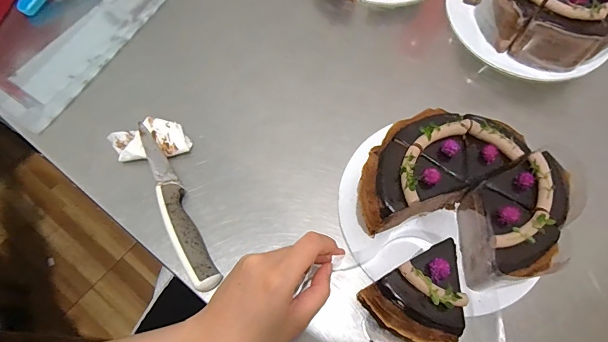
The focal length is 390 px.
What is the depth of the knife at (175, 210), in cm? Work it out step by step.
Opposite edges: (139, 125), (211, 290)
Actual size across the line of sight ≈ 17.8 cm
Size in the image = √((211 − 139)² + (290 − 125)²) = 180 px
Distance from the camera = focal length × actual size / size in the image = 390 × 17.8 / 180 = 38.6 cm
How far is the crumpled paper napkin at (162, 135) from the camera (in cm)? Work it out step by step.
Opposite edges: (111, 145), (188, 136)
Actual size across the line of sight ≈ 8.3 cm
Size in the image = √((188 − 111)² + (145 − 136)²) = 78 px
Distance from the camera = focal length × actual size / size in the image = 390 × 8.3 / 78 = 41.5 cm
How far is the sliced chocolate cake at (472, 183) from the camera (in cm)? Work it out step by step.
Opposite edges: (357, 198), (571, 199)
Actual size across the line of sight ≈ 20.2 cm
Size in the image = √((571 − 357)² + (199 − 198)²) = 214 px
Distance from the camera = focal length × actual size / size in the image = 390 × 20.2 / 214 = 36.8 cm
